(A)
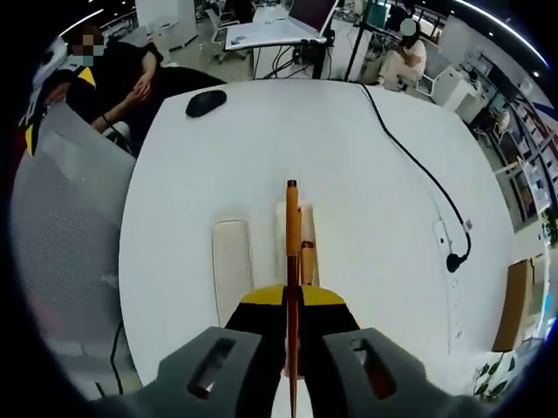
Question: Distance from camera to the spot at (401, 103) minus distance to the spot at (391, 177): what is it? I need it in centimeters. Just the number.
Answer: 13.5

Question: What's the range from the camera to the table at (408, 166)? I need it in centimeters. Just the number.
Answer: 32.1

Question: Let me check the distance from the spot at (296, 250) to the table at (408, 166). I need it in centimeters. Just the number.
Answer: 32.8

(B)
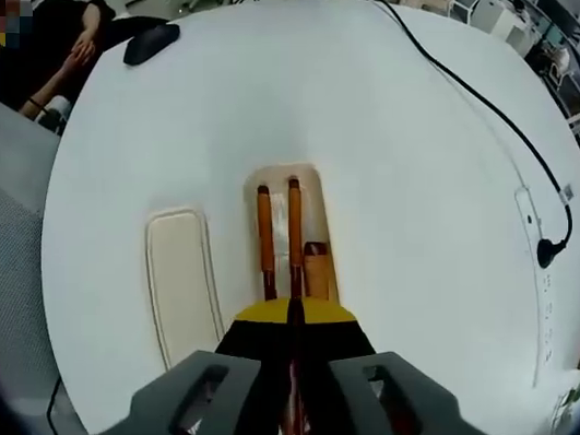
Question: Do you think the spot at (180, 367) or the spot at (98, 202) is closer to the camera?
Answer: spot at (180, 367)

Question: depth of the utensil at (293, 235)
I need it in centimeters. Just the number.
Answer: 15.5

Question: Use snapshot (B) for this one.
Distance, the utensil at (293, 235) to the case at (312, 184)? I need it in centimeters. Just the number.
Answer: 3.8

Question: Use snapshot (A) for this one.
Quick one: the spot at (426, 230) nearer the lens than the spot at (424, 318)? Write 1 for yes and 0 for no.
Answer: 0

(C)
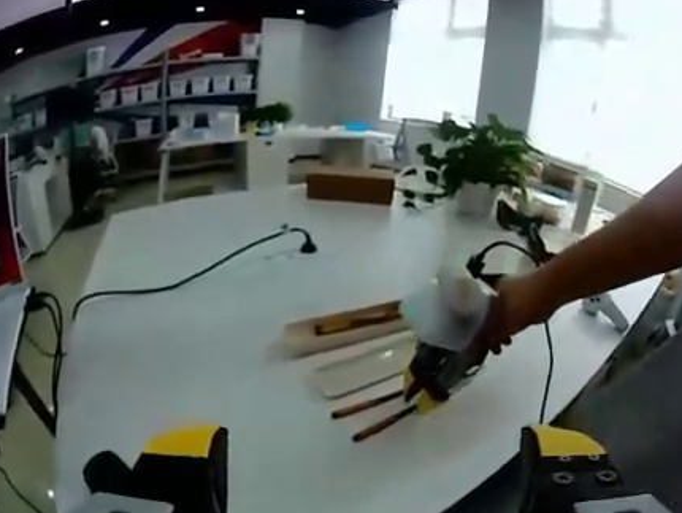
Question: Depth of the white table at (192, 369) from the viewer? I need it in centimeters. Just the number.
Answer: 42.1

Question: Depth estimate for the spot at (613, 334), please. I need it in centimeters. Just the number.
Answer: 50.2

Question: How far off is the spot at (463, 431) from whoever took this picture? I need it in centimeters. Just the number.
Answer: 34.1

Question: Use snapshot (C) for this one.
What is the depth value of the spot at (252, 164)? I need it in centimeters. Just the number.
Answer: 299.7

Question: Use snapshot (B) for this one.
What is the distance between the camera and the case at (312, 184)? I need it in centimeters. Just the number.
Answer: 16.0

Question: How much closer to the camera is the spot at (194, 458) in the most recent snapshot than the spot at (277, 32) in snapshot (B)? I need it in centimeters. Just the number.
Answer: 15.8

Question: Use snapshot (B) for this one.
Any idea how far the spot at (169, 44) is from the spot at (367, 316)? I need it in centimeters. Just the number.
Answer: 41.0

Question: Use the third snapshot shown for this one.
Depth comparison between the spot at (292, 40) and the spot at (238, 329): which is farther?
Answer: spot at (292, 40)

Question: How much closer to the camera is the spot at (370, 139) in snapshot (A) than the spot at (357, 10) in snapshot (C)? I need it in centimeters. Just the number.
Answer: 433.8

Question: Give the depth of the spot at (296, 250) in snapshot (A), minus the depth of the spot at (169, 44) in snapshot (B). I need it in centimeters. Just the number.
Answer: -10.6

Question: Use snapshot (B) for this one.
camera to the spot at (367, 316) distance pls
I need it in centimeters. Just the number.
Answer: 14.6

